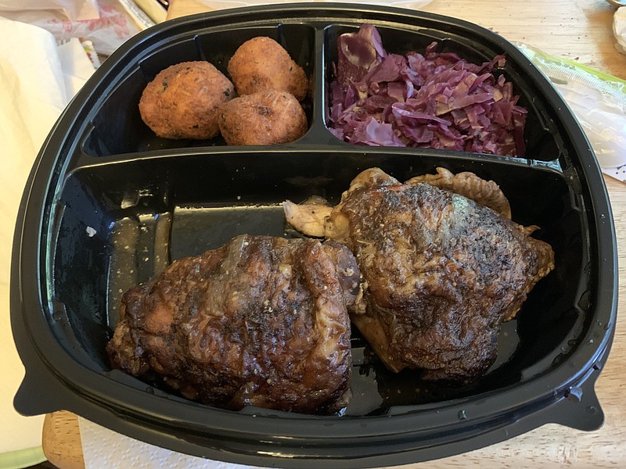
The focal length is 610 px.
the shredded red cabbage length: 4in
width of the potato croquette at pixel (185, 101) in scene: 2in
